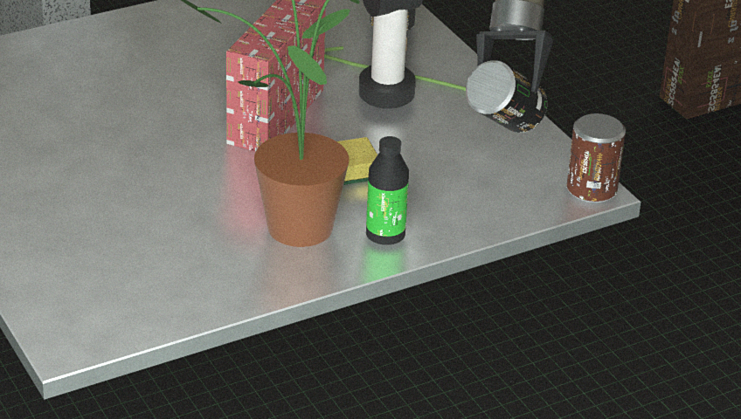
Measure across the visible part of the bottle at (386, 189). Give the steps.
Physical span ≈ 5.4 cm
Edge pixels: (368, 189), (407, 191)
Span in pixels = sqrt((407 - 368)^2 + (191 - 189)^2) = 39 px
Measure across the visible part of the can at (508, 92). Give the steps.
Physical span ≈ 7.1 cm
Edge pixels: (493, 119), (519, 73)
Span in pixels = sqrt((519 - 493)^2 + (119 - 73)^2) = 53 px
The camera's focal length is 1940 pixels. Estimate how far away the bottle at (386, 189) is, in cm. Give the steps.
Depth = focal length * physical span / span in pixels = 1940 * 5.4 / 39 = 268.6 cm
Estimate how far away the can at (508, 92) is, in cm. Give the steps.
Depth = focal length * physical span / span in pixels = 1940 * 7.1 / 53 = 259.9 cm
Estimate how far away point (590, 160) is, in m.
2.740
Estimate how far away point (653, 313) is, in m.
4.100
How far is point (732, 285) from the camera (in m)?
4.190
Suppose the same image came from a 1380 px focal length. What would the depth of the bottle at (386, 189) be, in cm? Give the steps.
Depth = focal length * physical span / span in pixels = 1380 * 5.4 / 39 = 191.1 cm
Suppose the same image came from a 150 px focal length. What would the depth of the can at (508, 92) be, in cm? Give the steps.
Depth = focal length * physical span / span in pixels = 150 * 7.1 / 53 = 20.1 cm
